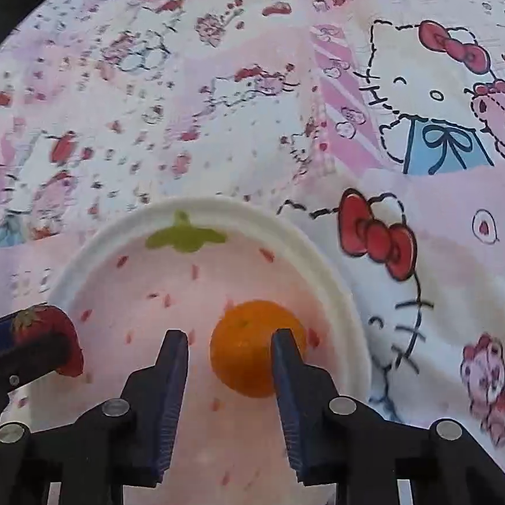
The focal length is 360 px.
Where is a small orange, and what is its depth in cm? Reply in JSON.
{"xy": [242, 357], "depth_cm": 15.0}
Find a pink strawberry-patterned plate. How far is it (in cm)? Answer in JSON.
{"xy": [171, 263], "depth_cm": 21.1}
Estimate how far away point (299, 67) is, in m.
0.222
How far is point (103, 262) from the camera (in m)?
0.216
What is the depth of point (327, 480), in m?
0.066
